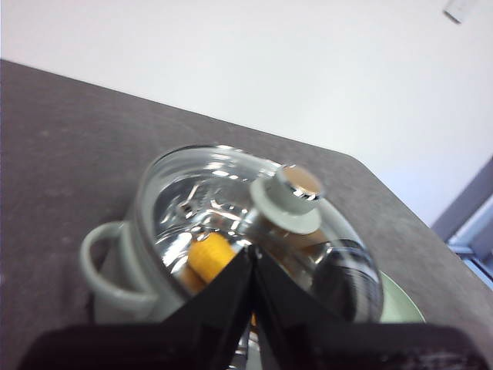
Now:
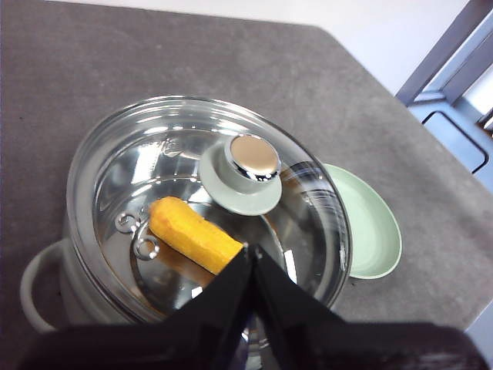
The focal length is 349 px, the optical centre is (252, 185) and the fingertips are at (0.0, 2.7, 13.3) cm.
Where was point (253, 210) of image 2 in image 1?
[293, 228]
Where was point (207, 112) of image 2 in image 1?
[256, 170]
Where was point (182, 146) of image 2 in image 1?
[230, 193]
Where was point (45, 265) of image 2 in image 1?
[104, 237]
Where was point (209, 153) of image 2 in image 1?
[261, 181]
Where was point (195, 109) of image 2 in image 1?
[247, 165]
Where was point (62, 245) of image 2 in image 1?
[123, 226]
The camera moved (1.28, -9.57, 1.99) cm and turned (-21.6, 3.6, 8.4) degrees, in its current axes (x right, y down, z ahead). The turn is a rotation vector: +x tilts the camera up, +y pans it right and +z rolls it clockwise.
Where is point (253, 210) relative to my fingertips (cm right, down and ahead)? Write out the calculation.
Match in image 1: (293, 228)
Lens distortion: small
Corrected for the turn = (293, 228) rotated by (21.6, -3.6, -8.4) degrees = (268, 90)
Shift in y = 90 - 210 = -120 px
Pixels from centre = 90 - 185 = -95 px
Depth = (focal length * move down - pixels from centre * move ahead) / shift = (349 * (-9.57) - (-95) * 1.99) / (-120) = (-3339.93 - (-189.05)) / (-120) = -3150.88 / (-120) = 26.3 cm
Right of the camera = (x - centre x) * depth / focal length = (253 - 252) * 26.3 / 349 = 0.1 cm
Down from the camera = (y - centre y) * depth / focal length = (210 - 185) * 26.3 / 349 = 1.9 cm
From the fingertips = (right, down, depth) - fingertips = (0.1, 1.9, 26.3) - (0.0, 2.7, 13.3) = (0.1, -0.8, 13.0) cm
Between the fingers? no
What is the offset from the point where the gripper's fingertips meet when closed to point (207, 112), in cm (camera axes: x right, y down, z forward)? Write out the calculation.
Match in image 1: (256, 170)
Lens distortion: small
Corrected for the turn = (256, 170) rotated by (21.6, -3.6, -8.4) degrees = (220, 31)
Shift in y = 31 - 112 = -81 px
Pixels from centre = 31 - 185 = -154 px
Depth = (focal length * move down - pixels from centre * move ahead) / shift = (349 * (-9.57) - (-154) * 1.99) / (-81) = (-3339.93 - (-306.46)) / (-81) = -3033.47 / (-81) = 37.5 cm
Right of the camera = (x - centre x) * depth / focal length = (207 - 252) * 37.5 / 349 = -4.8 cm
Down from the camera = (y - centre y) * depth / focal length = (112 - 185) * 37.5 / 349 = -7.8 cm
From the fingertips = (right, down, depth) - fingertips = (-4.8, -7.8, 37.5) - (0.0, 2.7, 13.3) = (-4.8, -10.5, 24.2) cm
Between the fingers? no
